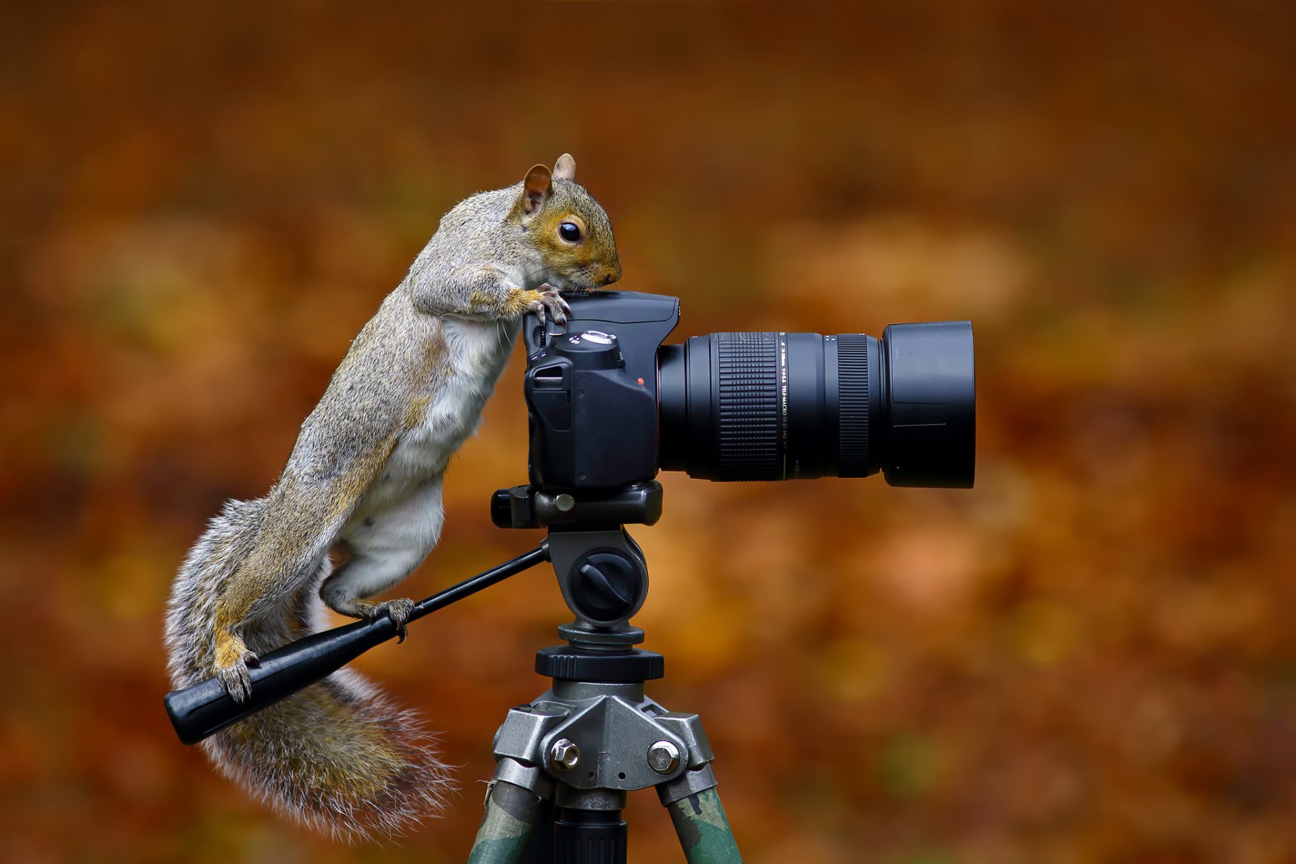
**Question:** Can you tell whether the camera lens is broader than 4 centimetres?
[1] Yes [2] No
**Answer:** [1]

**Question:** For the squirrel at pixel [373, 507], is its width over 5 centimetres?
[1] No [2] Yes
**Answer:** [2]

**Question:** Need the zoom ring at pixel [748, 407]'s length.
[1] 16.1 centimetres [2] 10.9 centimetres [3] 7.4 centimetres
**Answer:** [3]

**Question:** how long is the thing, the dslr camera at pixel [729, 408]
[1] 4.7 centimetres [2] 10.2 centimetres [3] 48.7 centimetres [4] 22.3 centimetres
**Answer:** [4]

